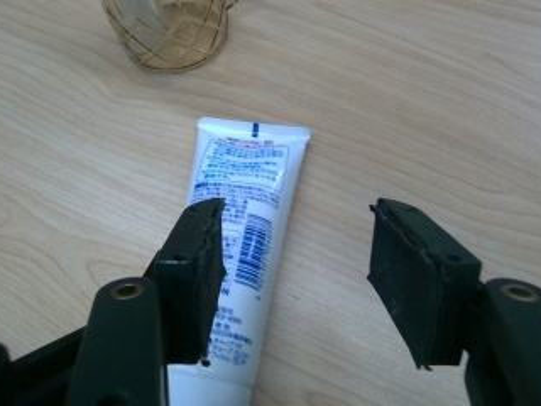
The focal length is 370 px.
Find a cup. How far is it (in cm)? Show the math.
Pixel: (171, 31)
Edges: (117, 35), (225, 35)
Apparent size = 225 - 117 = 108 px
True size ≈ 6.5 cm
Distance = focal length · true size / apparent size = 370 · 6.5 / 108 = 22.3 cm
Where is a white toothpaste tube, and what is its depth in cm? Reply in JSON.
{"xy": [247, 153], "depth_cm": 18.8}
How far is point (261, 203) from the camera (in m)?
0.161
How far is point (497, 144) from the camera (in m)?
0.199
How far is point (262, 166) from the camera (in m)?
0.175
